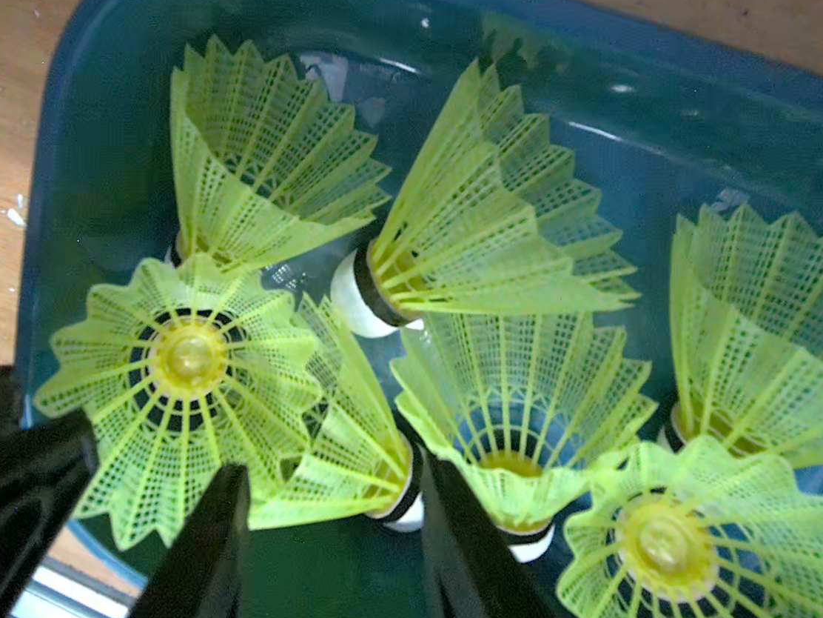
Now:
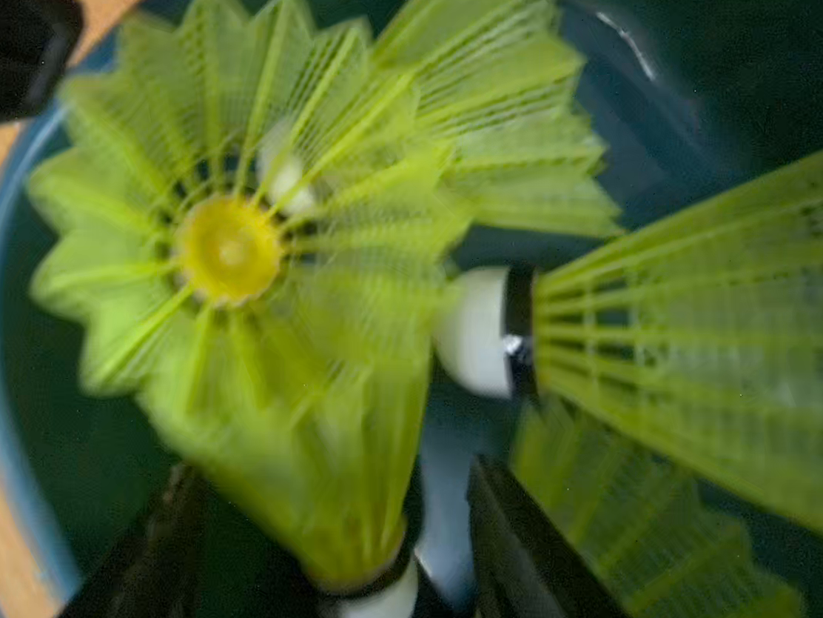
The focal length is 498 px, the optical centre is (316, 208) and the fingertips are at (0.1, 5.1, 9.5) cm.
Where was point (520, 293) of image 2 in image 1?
[362, 269]
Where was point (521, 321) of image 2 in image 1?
[370, 289]
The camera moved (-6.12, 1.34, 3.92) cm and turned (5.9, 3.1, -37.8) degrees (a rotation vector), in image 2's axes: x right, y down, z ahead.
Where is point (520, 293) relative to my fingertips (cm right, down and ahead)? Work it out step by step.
Same point in image 1: (362, 269)
Lens distortion: small
With the camera's turn undone = (362, 269) rotated by (-5.9, -3.1, 37.8) degrees = (273, 325)
Parallax in x = 273 - 520 = -247 px
Pixels from centre = 273 - 316 = -43 px
Depth = (focal length * move right - pixels from centre * move ahead) / parallax = (498 * (-6.12) - (-43) * 3.92) / (-247) = (-3047.76 - (-168.56)) / (-247) = -2879.2 / (-247) = 11.7 cm
Right of the camera: about 4.8 cm
Down from the camera: about 1.8 cm
Offset = (right, down, depth) - fingertips = (4.8, 1.8, 11.7) - (0.1, 5.1, 9.5) = (4.7, -3.3, 2.2) cm
Between the fingers? no
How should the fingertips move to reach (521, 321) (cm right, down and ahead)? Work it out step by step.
Same point in image 1: (370, 289)
Lens distortion: small
With the camera's turn undone = (370, 289) rotated by (-5.9, -3.1, 37.8) degrees = (267, 347)
Parallax in x = 267 - 521 = -254 px
Pixels from centre = 267 - 316 = -49 px
Depth = (focal length * move right - pixels from centre * move ahead) / parallax = (498 * (-6.12) - (-49) * 3.92) / (-254) = (-3047.76 - (-192.08)) / (-254) = -2855.68 / (-254) = 11.2 cm
Right of the camera: about 4.7 cm
Down from the camera: about 2.4 cm
Offset = (right, down, depth) - fingertips = (4.7, 2.4, 11.2) - (0.1, 5.1, 9.5) = (4.6, -2.7, 1.7) cm
Between the fingers? no
